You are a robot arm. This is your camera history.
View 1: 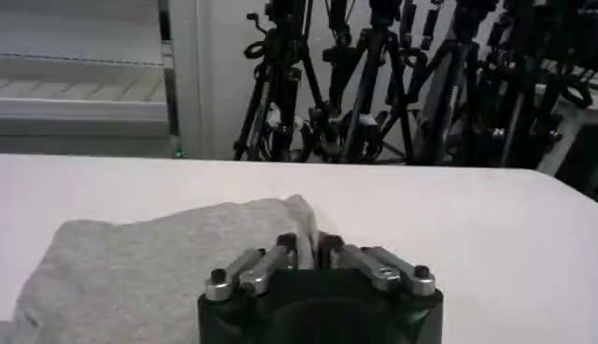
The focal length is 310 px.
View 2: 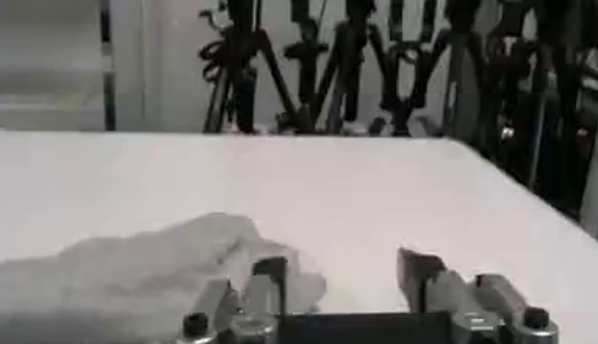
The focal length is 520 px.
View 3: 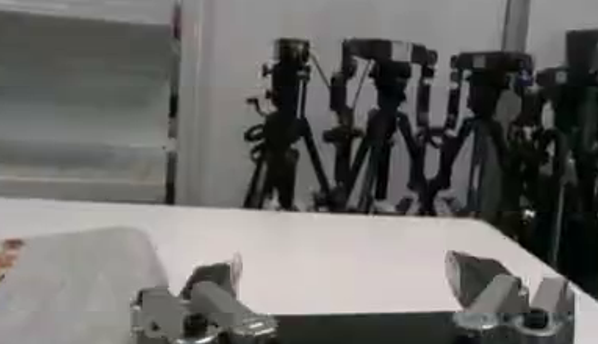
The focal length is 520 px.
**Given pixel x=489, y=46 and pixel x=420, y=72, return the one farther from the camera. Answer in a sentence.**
Depth comparison of pixel x=489, y=46 and pixel x=420, y=72: the farther is pixel x=489, y=46.

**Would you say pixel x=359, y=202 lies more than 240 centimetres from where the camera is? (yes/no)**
No

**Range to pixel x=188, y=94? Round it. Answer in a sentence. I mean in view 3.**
Pixel x=188, y=94 has a depth from the camera of 150 centimetres.

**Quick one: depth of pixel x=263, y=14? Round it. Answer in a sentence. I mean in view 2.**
The distance from the camera to pixel x=263, y=14 is 157 centimetres.

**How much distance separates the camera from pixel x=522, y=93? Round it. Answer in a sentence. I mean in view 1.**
The camera depth at pixel x=522, y=93 is 95 centimetres.

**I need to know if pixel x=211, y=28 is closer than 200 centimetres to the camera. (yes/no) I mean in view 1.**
Yes

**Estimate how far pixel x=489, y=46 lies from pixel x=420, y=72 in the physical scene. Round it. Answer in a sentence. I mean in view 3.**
As the crow flies, pixel x=420, y=72 to pixel x=489, y=46 is 47 centimetres.

